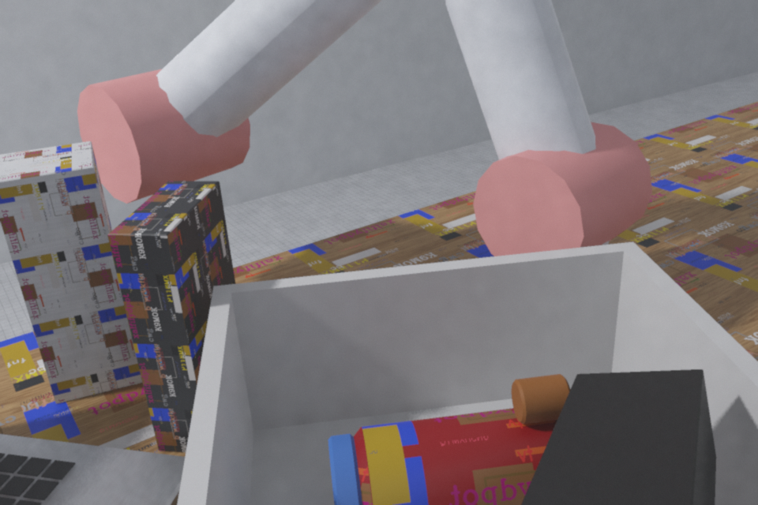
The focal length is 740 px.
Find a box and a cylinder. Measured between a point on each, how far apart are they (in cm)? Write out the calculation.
Box: pixel (172, 294), depth ≈ 47.4 cm
Cylinder: pixel (539, 398), depth ≈ 40.7 cm
Gap in the image plane ≈ 22.8 cm
Depth gap = 47.4 - 40.7 = 6.7 cm
Straight-line distance = √(gap in the image plane² + depth gap²) = √(22.8² + 6.7²) = 23.8 cm
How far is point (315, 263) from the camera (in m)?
0.800
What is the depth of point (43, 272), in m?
0.550
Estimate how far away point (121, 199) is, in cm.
66.2
